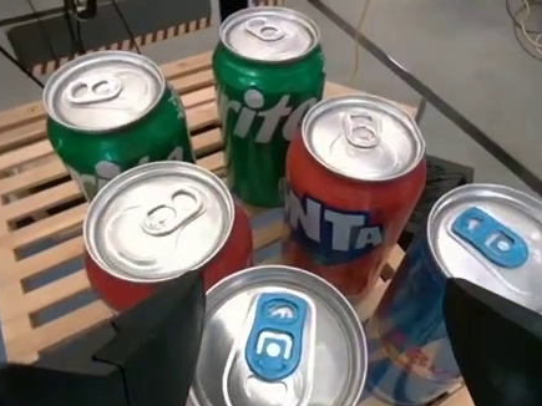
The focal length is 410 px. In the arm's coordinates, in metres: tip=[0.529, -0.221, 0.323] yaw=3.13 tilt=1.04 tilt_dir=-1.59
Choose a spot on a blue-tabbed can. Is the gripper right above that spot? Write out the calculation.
Blue-tabbed can: pixel (277, 349)
Spot straight below the gripper: (326, 312)
Error right in the picture ~ -0.014 m
Error up in the picture ~ -0.011 m
Picture right, in the arm's axes = (cos(yaw), sin(yaw)) = (cos(3.13), sin(3.13)) = (-1.000, 0.012)
Picture up, in the arm's axes = (-sin(yaw), cos(yaw)) = (-0.012, -1.000)
Move = error right * picture right + error up * picture up = -0.014 * (-1.000, 0.012) + (-0.011) * (-0.012, -1.000) = (0.014, 0.011) m
New position = tip + move = (0.529, -0.221) + (0.014, 0.011) = (0.543, -0.210) m
Length of the move = sqrt(0.014**2 + 0.011**2) = 0.018 m
Lined up (within 0.02 m)? 0.018 < 0.02, so yes
